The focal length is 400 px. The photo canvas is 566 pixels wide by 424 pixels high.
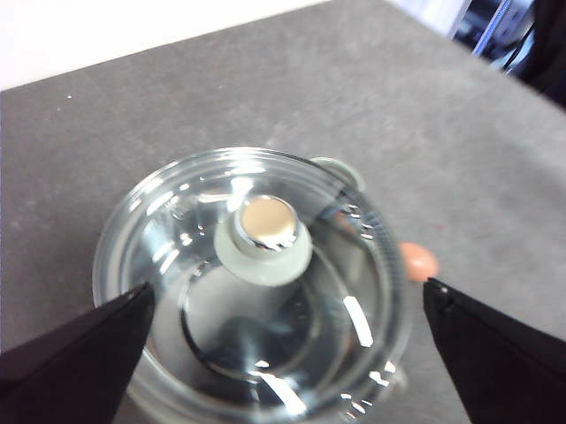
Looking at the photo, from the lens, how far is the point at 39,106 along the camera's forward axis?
55.6cm

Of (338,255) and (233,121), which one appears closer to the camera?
(338,255)

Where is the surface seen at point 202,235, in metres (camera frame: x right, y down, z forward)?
(-0.086, 0.023, 0.395)

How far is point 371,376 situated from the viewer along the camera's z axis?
0.286 meters

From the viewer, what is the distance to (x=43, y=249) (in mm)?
436

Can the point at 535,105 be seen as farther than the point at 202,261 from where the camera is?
Yes

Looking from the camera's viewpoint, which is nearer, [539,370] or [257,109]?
[539,370]

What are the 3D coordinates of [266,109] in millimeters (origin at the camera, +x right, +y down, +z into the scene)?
(-36, -160, 626)

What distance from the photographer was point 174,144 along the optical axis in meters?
0.553

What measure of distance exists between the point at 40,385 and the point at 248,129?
539 millimetres

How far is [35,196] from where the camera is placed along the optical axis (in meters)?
0.472

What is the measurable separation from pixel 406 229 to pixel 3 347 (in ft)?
1.514

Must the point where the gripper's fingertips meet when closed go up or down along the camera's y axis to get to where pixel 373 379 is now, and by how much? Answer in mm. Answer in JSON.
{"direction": "down", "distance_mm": 92}

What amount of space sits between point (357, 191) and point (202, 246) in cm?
16.3

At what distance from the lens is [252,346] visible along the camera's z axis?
391 millimetres

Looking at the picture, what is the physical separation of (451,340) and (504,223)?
518 millimetres

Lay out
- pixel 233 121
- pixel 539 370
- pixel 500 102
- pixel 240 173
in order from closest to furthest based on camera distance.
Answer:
pixel 539 370 → pixel 240 173 → pixel 233 121 → pixel 500 102

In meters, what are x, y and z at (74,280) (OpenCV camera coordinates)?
(-0.224, 0.071, 0.421)

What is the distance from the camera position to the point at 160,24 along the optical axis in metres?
0.664

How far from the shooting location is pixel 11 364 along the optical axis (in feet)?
0.266

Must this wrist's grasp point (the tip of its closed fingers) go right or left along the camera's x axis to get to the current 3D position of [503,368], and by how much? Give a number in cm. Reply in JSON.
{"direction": "right", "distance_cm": 4.9}

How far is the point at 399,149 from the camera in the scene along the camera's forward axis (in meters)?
0.623

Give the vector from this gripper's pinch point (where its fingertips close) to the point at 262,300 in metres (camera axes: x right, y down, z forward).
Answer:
(-0.029, 0.067, 0.291)

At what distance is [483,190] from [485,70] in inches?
13.53

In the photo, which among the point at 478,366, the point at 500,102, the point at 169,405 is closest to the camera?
the point at 478,366

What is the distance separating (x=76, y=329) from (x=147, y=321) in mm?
28

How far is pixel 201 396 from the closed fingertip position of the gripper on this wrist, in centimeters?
16.8
